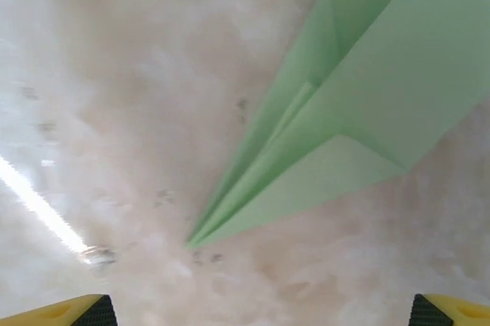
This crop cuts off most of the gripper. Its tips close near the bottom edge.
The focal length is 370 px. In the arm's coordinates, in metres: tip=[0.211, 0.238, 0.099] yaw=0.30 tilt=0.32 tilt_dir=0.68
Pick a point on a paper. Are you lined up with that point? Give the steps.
Paper: pixel (404, 44)
Where the gripper would land: (204, 187)
Offset right in the picture ≈ 0.104 m
Offset up in the picture ≈ 0.065 m
Picture right, in the arm's axes = (cos(yaw), sin(yaw)) = (cos(0.30), sin(0.30)) = (0.955, 0.296)
Picture up, in the arm's axes = (-sin(yaw), cos(yaw)) = (-0.296, 0.955)
Move = offset right * picture right + offset up * picture up = 0.104 * (0.955, 0.296) + 0.065 * (-0.296, 0.955) = (0.080, 0.093) m
Goal = tip + move = (0.211, 0.238) + (0.080, 0.093) = (0.291, 0.331) m
Distance to move = sqrt(0.080^2 + 0.093^2) = 0.123 m
Lined up (within 0.02 m)? 0.123 >= 0.02, so no
